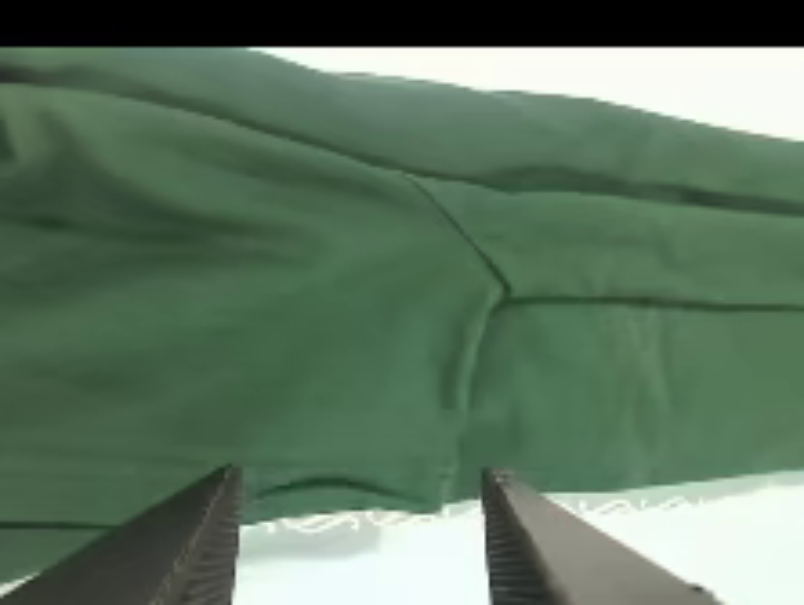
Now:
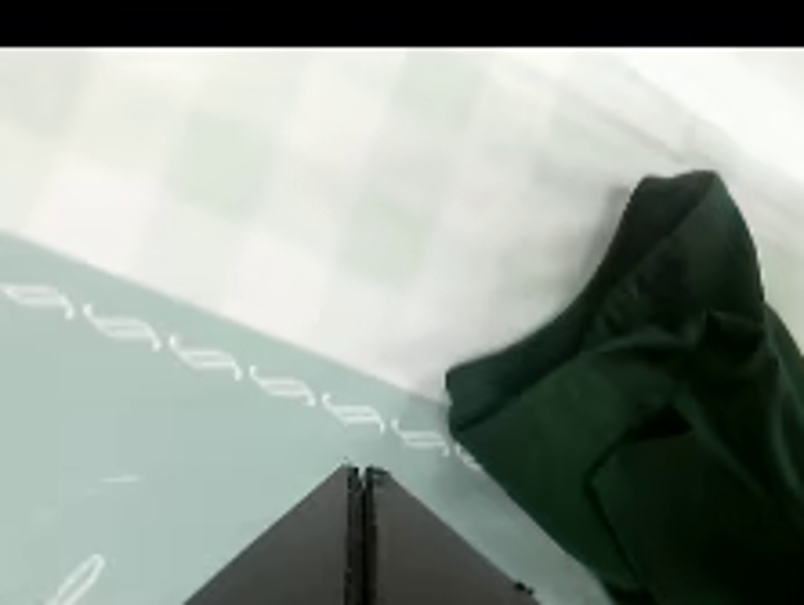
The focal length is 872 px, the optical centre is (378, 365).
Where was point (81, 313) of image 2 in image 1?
out of view
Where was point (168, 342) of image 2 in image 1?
out of view
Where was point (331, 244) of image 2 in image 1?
out of view
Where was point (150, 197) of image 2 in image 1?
out of view
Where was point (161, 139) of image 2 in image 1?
out of view
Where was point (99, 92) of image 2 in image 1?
out of view
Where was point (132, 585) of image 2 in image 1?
out of view
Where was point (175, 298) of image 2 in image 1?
out of view
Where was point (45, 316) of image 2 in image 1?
out of view
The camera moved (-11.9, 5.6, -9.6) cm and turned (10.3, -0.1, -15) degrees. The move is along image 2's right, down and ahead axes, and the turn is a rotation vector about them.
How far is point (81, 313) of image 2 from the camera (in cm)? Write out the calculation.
Same point in image 1: out of view, so can't triangulate
Depth by eye ≈ 32.7 cm
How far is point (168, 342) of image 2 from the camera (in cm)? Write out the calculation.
Same point in image 1: out of view, so can't triangulate
Depth by eye ≈ 34.0 cm
